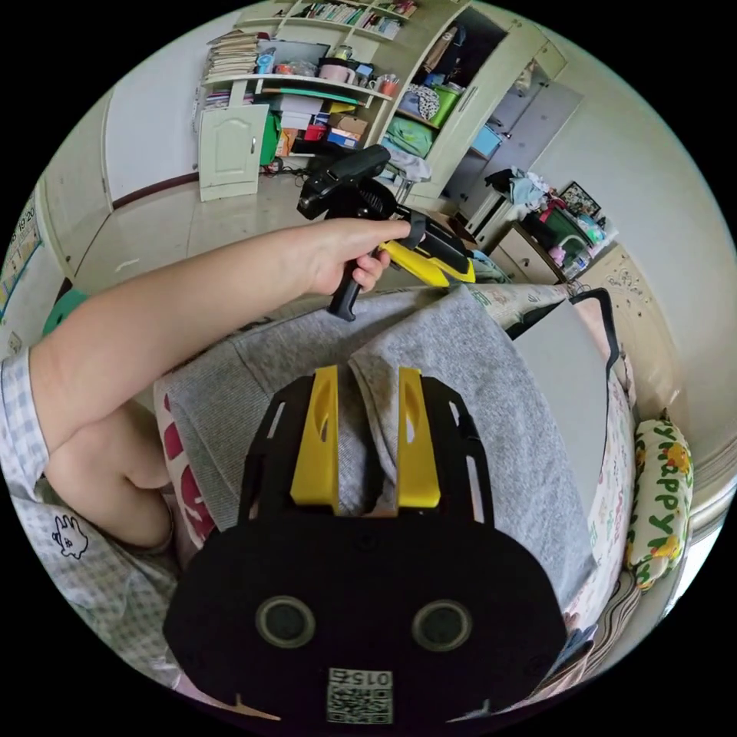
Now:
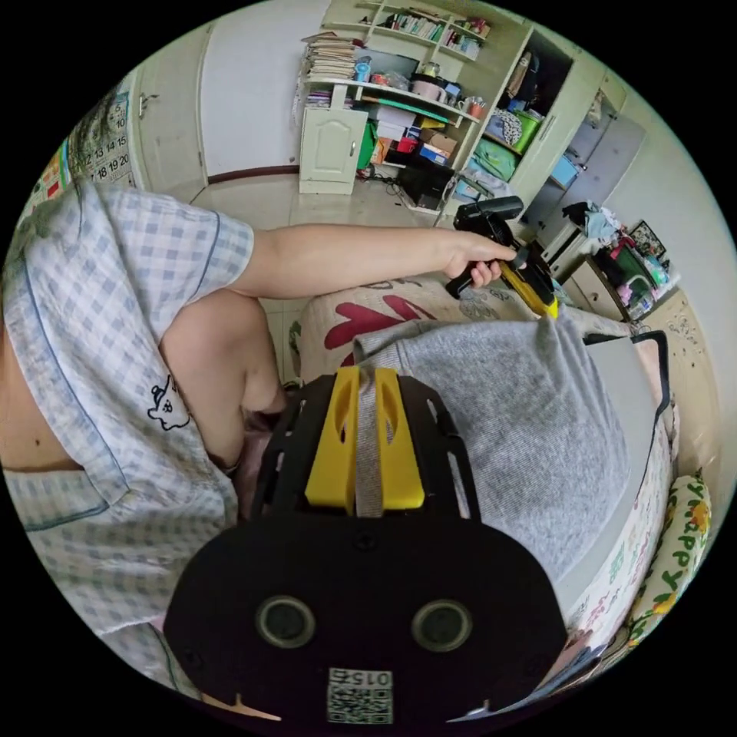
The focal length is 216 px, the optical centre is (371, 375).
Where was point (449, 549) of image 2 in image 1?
on the gripper
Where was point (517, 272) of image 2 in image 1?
moved
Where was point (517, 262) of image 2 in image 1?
moved
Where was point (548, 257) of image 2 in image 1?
[473, 228]
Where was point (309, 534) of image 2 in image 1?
on the gripper
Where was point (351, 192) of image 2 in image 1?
[257, 190]
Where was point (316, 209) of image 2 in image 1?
[220, 217]
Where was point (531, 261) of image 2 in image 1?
moved
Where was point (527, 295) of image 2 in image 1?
moved
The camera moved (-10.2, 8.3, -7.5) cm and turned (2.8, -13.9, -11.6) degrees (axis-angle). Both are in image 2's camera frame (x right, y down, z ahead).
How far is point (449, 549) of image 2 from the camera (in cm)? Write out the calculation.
Match in image 1: it moves with the camera, so can't triangulate
Depth by eye ≈ 4.2 cm
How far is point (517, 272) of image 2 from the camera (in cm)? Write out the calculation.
Match in image 1: it moved, so can't triangulate
Depth by eye ≈ 25.5 cm
